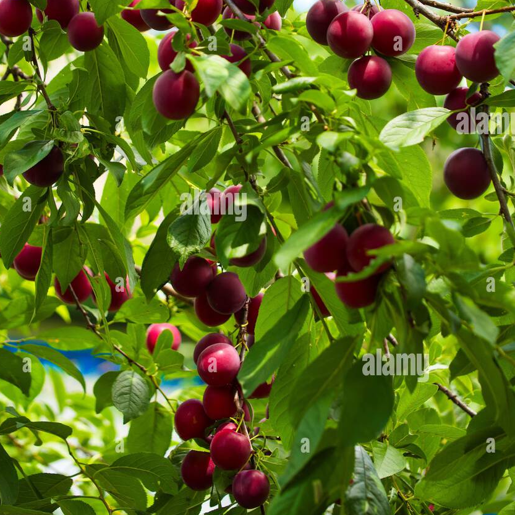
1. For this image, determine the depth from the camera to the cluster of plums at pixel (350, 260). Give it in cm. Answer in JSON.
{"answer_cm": 70.0}
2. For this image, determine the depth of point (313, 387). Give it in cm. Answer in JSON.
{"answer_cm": 70.0}
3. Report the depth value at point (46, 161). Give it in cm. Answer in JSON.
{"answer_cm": 87.1}
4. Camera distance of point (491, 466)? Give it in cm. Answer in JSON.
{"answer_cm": 82.5}
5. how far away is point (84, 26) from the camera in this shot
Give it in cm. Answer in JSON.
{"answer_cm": 91.6}
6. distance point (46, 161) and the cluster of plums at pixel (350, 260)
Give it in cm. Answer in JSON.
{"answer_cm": 26.8}
